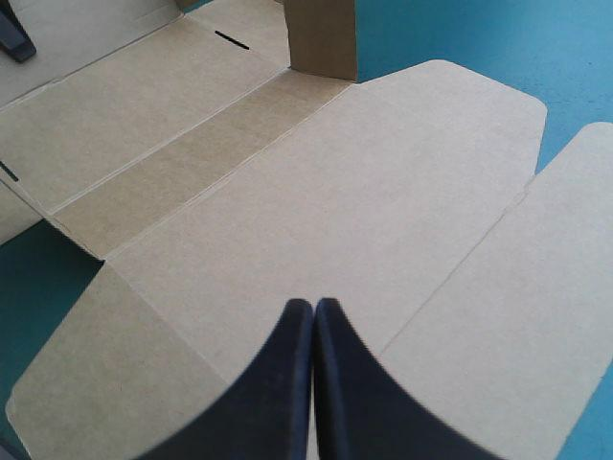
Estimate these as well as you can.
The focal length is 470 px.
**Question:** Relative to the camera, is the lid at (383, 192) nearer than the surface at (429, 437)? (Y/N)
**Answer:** N

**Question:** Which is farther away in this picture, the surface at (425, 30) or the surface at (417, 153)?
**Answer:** the surface at (425, 30)

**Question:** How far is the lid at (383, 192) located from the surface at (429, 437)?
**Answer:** 31 centimeters

